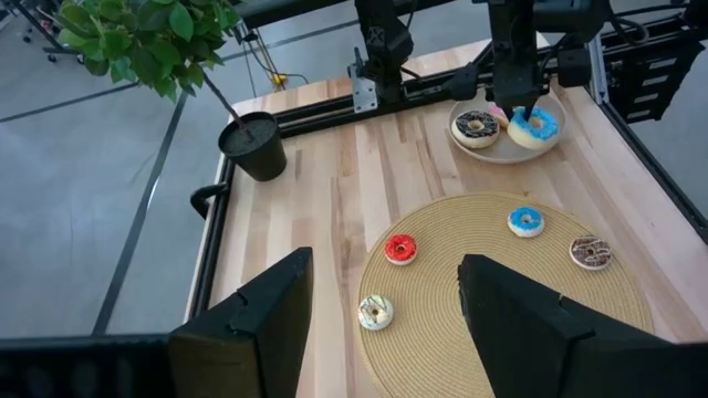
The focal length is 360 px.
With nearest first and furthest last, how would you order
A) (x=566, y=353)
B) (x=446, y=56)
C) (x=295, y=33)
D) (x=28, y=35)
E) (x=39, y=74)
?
(x=566, y=353), (x=446, y=56), (x=295, y=33), (x=39, y=74), (x=28, y=35)

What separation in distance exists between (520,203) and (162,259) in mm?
1813

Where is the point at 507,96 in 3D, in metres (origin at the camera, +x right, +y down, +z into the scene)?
(0.203, -0.143, 0.483)

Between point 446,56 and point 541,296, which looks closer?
point 541,296

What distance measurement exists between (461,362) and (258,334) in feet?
1.487

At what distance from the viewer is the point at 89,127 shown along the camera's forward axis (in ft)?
9.375

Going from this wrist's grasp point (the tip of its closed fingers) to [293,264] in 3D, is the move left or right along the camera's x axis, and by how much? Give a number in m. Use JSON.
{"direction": "left", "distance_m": 0.026}

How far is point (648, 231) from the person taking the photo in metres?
0.491

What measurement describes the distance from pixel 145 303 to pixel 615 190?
187.3 cm

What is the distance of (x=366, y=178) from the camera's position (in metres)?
0.674

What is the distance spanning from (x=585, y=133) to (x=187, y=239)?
182.9cm

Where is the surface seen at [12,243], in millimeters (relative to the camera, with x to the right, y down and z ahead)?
(-2133, 257, 2199)

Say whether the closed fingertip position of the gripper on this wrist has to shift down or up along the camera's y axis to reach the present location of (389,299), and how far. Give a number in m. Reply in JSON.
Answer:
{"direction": "down", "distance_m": 0.121}

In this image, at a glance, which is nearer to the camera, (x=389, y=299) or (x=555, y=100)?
(x=389, y=299)

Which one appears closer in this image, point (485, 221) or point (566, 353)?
point (566, 353)

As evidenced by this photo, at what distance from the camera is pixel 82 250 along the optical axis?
6.624ft

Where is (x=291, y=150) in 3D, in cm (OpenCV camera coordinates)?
(-14.1, -11.1, 77.3)

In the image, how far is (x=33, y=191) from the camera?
8.189 feet

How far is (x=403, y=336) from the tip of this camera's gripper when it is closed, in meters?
0.412

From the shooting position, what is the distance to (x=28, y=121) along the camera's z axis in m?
3.177

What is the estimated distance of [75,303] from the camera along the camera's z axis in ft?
5.882

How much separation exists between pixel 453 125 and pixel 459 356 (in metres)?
0.392

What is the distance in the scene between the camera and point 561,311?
2.68 inches

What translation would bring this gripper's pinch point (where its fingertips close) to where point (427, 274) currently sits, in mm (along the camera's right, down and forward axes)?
(94, 88, 419)

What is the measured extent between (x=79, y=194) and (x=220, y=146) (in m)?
2.295

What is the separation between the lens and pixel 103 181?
2.374 meters

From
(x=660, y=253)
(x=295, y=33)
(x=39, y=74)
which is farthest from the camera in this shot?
(x=39, y=74)
